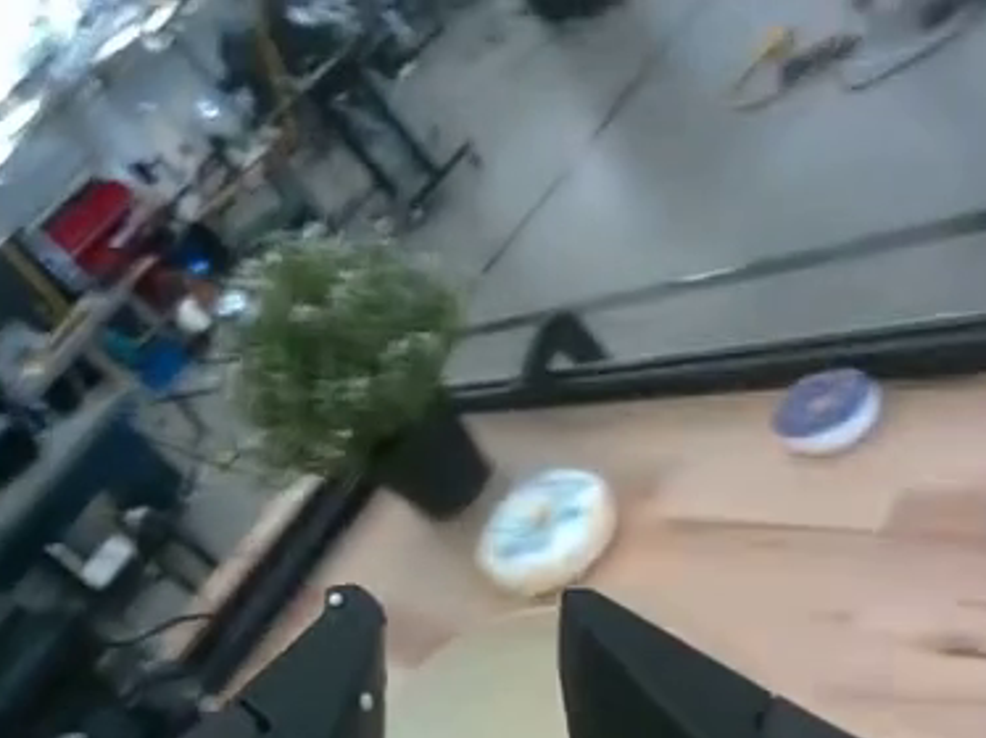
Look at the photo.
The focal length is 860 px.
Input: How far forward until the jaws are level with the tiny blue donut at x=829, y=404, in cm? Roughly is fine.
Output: 31 cm
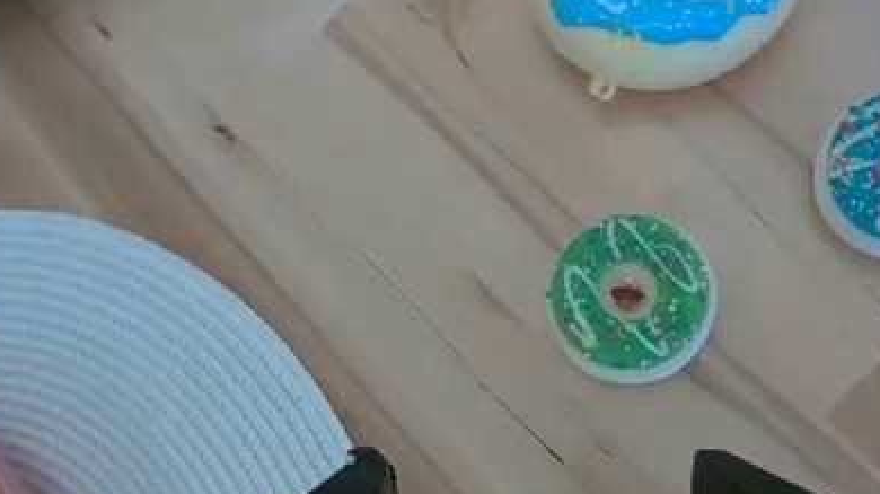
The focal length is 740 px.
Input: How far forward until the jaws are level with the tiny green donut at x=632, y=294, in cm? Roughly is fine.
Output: 12 cm
